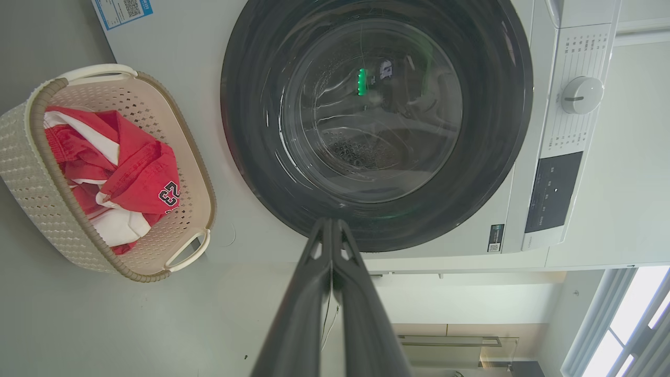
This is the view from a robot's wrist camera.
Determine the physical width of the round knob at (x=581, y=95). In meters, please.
The round knob at (x=581, y=95) has a width of 0.057 m.
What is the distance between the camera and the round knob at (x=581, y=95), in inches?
The range from the camera to the round knob at (x=581, y=95) is 14.4 in.
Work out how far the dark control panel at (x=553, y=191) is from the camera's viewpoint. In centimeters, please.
Looking through the camera, the dark control panel at (x=553, y=191) is about 44.8 cm away.
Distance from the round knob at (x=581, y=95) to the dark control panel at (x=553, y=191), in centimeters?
Measured in 3D, the distance from the dark control panel at (x=553, y=191) to the round knob at (x=581, y=95) is 16.4 cm.
